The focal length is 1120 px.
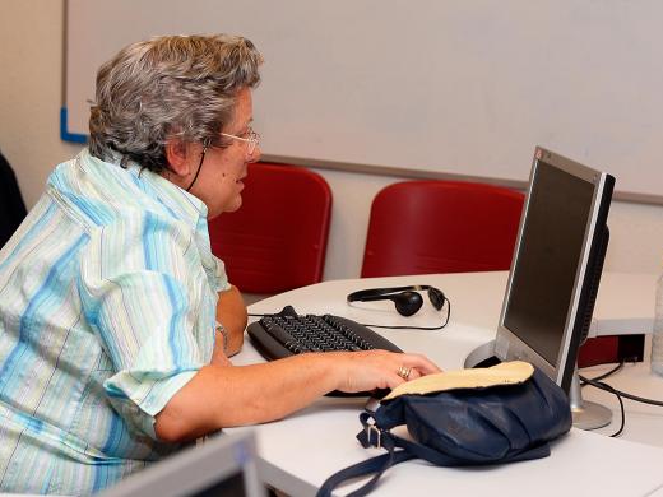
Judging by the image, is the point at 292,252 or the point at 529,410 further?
the point at 292,252

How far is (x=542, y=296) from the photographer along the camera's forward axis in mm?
1896

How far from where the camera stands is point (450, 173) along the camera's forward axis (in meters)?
3.47

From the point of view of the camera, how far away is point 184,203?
5.99 feet

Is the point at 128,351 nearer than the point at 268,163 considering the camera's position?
Yes

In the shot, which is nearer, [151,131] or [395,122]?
[151,131]

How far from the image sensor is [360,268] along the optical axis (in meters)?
3.67

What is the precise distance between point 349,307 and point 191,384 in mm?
921

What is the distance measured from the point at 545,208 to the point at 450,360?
13.7 inches

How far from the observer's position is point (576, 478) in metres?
1.51

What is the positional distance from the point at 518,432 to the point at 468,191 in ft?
5.87

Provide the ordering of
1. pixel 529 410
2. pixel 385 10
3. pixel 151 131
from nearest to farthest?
pixel 529 410, pixel 151 131, pixel 385 10

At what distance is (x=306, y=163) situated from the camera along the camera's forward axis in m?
3.66

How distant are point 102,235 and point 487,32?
195 cm

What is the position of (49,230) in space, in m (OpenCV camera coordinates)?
(-0.45, -0.03, 1.78)

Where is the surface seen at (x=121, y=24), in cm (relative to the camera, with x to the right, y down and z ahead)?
(-72, -77, 386)

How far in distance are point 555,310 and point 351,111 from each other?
6.07ft

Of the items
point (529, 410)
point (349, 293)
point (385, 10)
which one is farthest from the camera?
point (385, 10)

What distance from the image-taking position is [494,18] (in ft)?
10.9

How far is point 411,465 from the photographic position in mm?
1542

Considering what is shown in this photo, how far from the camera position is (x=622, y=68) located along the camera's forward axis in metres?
3.18

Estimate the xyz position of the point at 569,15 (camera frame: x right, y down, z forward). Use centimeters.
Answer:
(69, -67, 322)

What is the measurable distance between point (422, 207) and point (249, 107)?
4.65 ft
